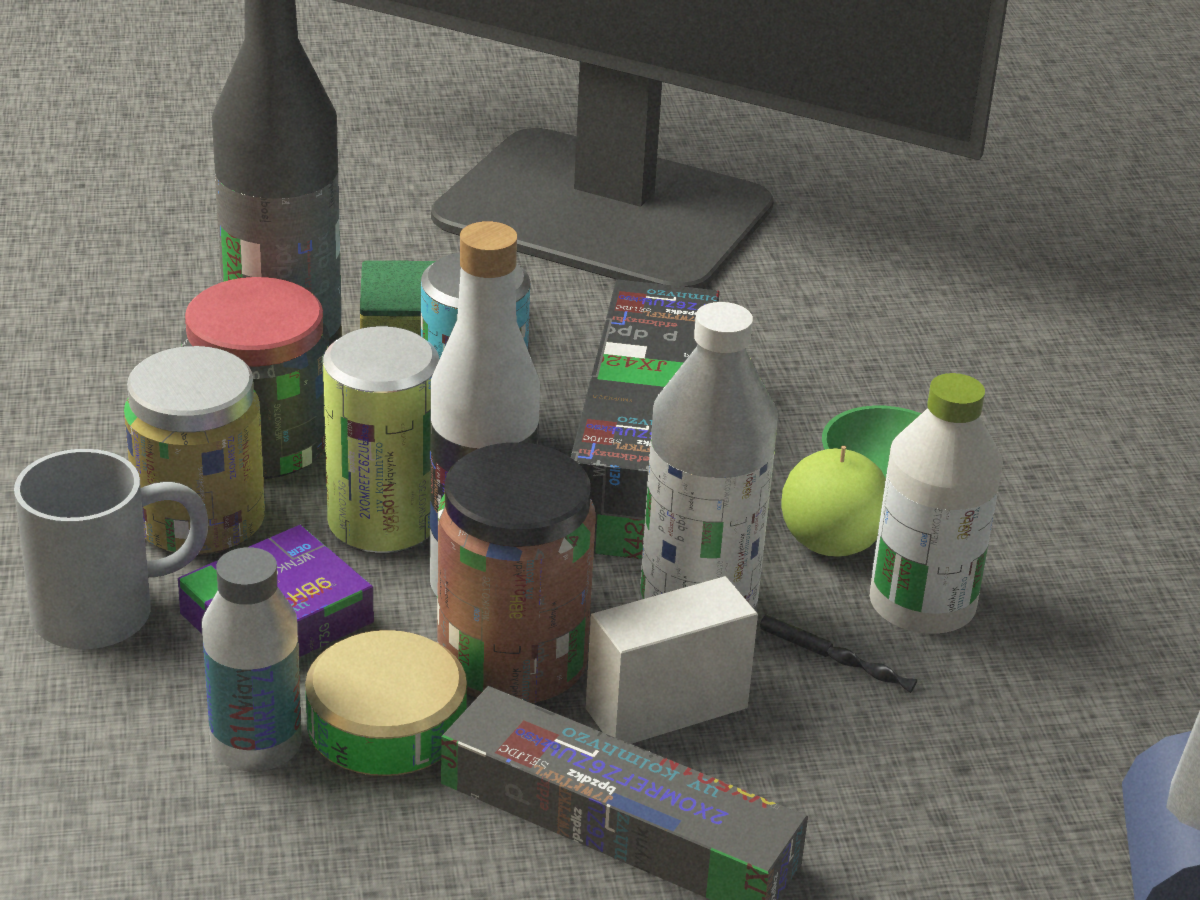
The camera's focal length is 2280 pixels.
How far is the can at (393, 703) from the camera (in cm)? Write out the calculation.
Actual span ≈ 8.3 cm
Edges: (306, 703), (465, 703)
Span in the image = 465 − 306 = 159 px
Distance = focal length × actual span / span in the image = 2280 × 8.3 / 159 = 119.0 cm
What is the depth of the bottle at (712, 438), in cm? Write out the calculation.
Actual span ≈ 16.1 cm
Edges: (698, 583), (726, 302)
Span in the image = √((726 − 698)² + (583 − 302)²) = 282 px
Distance = focal length × actual span / span in the image = 2280 × 16.1 / 282 = 130.2 cm
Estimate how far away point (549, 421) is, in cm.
146.8
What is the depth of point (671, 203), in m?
1.691
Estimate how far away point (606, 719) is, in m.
1.218
